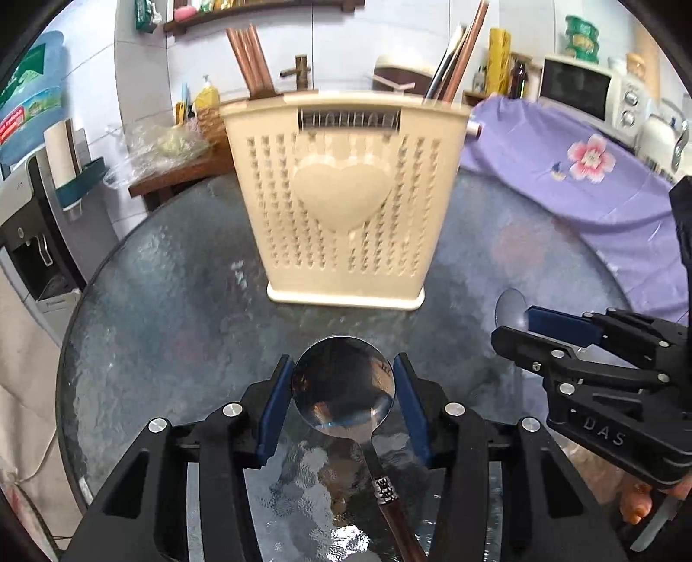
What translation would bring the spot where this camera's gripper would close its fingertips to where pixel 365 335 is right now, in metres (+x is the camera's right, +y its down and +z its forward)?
(0.016, -0.001, 0.068)

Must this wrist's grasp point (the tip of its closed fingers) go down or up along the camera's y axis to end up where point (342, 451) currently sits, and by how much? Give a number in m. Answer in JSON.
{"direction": "down", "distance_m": 0.061}

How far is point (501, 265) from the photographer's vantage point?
262 millimetres

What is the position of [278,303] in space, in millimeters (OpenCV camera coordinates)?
(-57, 11, 222)

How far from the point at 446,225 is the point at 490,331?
0.555ft

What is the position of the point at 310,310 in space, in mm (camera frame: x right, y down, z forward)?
(-29, 16, 216)

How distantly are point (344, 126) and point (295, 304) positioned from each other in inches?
5.77

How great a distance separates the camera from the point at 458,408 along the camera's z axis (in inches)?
2.96

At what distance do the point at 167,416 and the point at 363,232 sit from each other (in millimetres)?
192

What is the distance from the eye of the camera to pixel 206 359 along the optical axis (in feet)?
0.59

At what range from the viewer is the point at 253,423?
7.3 cm

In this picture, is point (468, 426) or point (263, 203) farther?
point (263, 203)

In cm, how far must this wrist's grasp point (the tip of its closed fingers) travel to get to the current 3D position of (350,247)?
8.0

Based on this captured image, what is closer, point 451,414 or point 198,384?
point 451,414

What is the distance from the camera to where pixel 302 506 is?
111mm

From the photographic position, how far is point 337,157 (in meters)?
0.13

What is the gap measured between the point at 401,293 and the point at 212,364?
0.16 metres

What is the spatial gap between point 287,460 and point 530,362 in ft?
0.48

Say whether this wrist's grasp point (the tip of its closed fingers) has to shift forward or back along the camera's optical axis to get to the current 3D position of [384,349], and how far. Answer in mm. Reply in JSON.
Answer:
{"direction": "forward", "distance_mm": 59}

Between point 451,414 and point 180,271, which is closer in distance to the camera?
point 451,414

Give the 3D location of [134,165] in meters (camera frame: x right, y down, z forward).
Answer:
(-0.603, -0.358, 0.512)

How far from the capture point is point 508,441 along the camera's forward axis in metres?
0.06

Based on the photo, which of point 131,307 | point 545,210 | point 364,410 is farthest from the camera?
point 545,210

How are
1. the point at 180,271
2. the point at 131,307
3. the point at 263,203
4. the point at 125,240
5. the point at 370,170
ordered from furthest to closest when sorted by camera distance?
the point at 125,240 → the point at 180,271 → the point at 131,307 → the point at 263,203 → the point at 370,170

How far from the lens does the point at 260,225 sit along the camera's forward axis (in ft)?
0.56

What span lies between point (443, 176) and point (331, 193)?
2.61 inches

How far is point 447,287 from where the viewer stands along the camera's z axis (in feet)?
0.78
